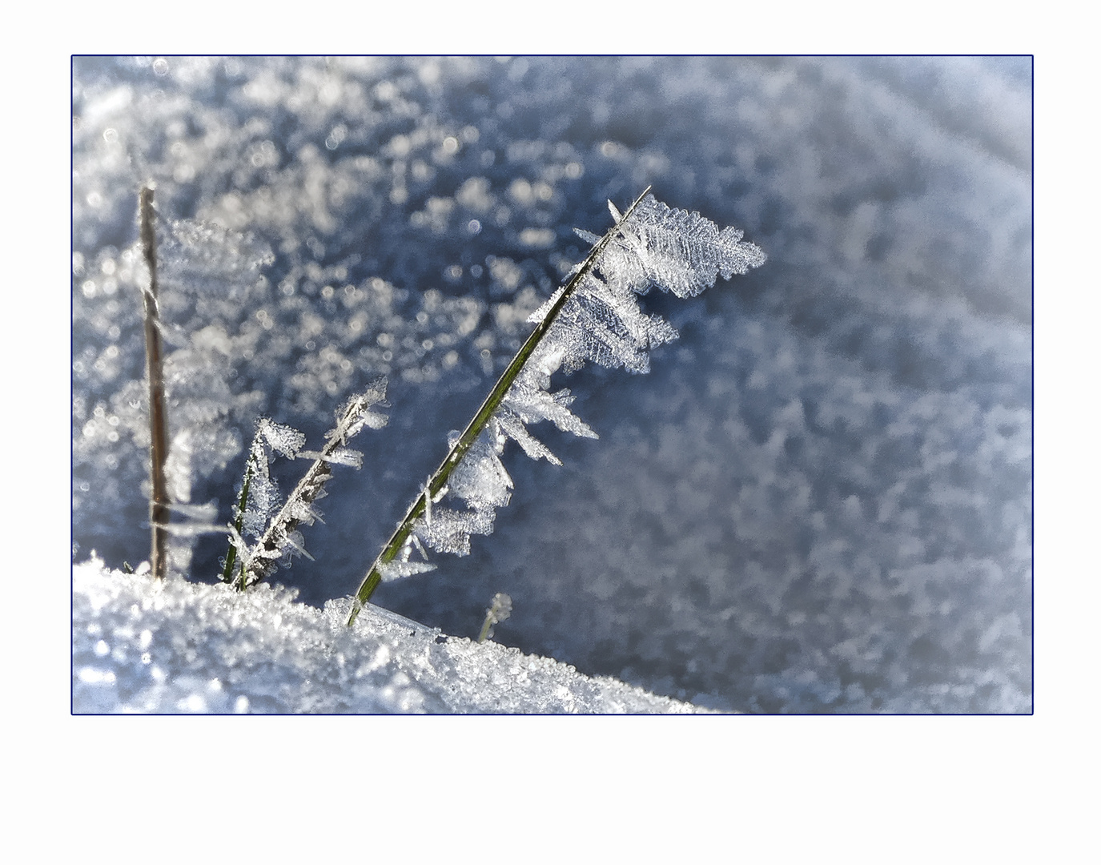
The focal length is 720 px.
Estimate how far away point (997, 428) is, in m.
0.091
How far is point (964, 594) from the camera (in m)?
0.092
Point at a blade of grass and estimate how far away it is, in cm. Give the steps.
Location: (480, 421)
Endpoints: (348, 623), (648, 187)
Span in the image = √((648 - 348)² + (623 - 187)²) = 529 px
Physical span ≈ 6.0 cm
Depth = focal length · physical span / span in the image = 720 · 6.0 / 529 = 8.2 cm
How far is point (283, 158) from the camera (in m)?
0.086
